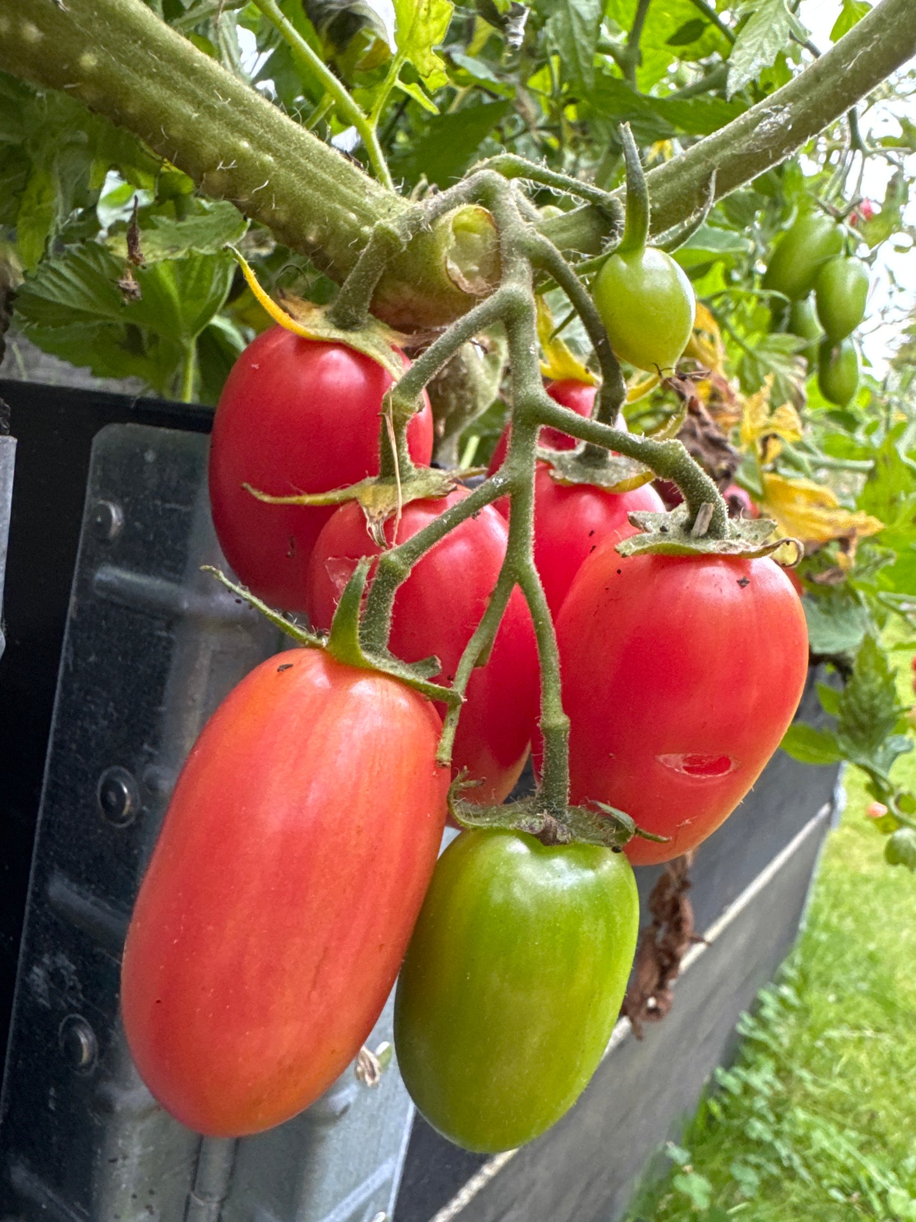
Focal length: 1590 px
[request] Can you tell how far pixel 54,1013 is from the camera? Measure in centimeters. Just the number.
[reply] 30.8
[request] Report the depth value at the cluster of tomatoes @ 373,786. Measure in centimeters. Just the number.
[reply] 20.7
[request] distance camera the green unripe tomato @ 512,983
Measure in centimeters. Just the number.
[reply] 21.4
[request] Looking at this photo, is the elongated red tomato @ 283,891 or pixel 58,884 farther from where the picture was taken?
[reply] pixel 58,884
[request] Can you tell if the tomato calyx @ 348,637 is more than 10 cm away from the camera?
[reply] yes
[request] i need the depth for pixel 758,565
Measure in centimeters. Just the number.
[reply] 23.4
